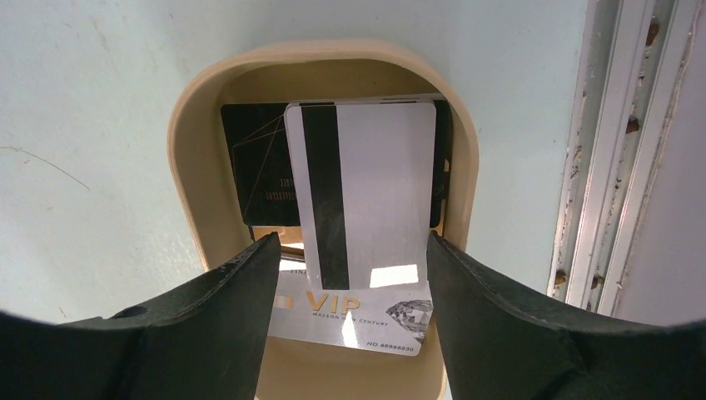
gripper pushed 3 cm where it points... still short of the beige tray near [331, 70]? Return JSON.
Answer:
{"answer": true}
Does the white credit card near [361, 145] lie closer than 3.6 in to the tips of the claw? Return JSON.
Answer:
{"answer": true}
